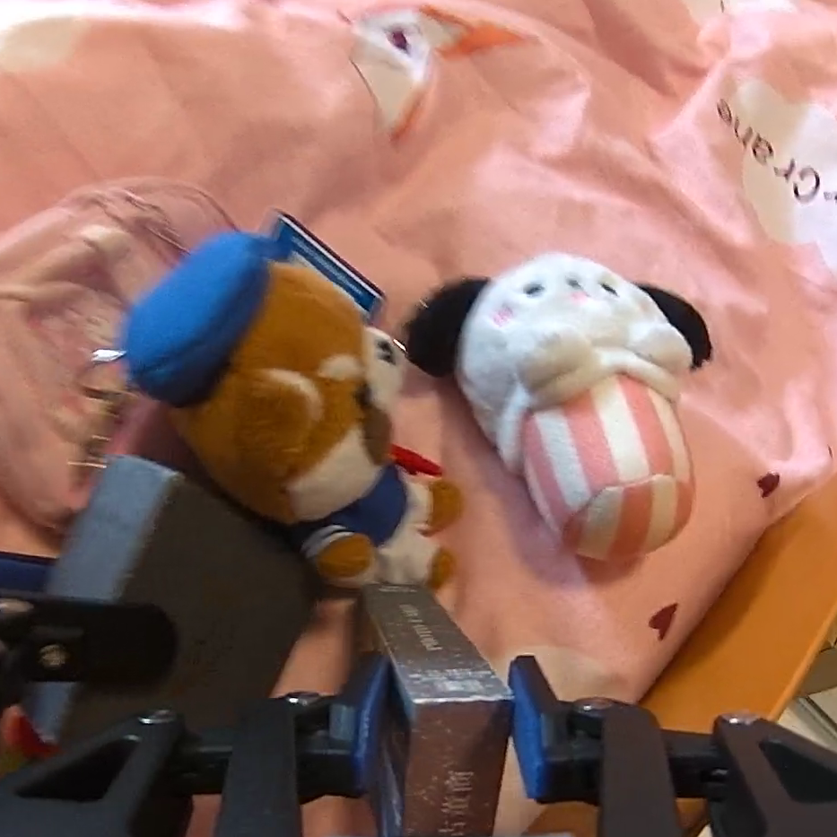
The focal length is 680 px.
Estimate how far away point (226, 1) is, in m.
0.244
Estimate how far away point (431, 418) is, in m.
0.255
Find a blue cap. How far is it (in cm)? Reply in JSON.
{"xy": [185, 327], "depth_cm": 14.2}
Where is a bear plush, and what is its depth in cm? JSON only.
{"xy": [280, 387], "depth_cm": 15.0}
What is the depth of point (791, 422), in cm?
30.3
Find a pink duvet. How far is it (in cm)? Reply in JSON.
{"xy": [719, 104], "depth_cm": 33.6}
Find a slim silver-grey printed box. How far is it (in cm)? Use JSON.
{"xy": [449, 712], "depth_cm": 11.9}
